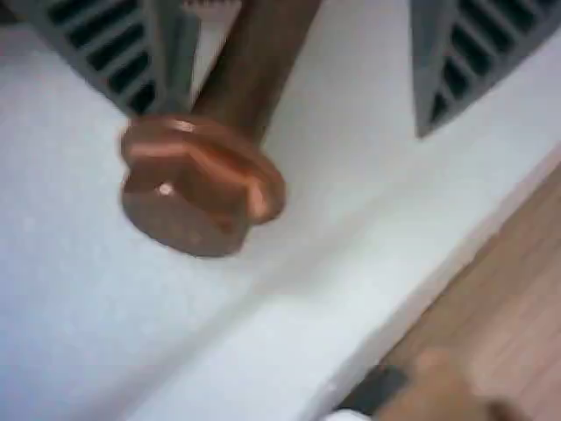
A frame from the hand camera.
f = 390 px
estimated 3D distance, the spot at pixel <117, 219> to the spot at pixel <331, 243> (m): 0.084
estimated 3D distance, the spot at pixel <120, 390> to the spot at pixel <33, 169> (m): 0.106
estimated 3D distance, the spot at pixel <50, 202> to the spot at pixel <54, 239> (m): 0.016
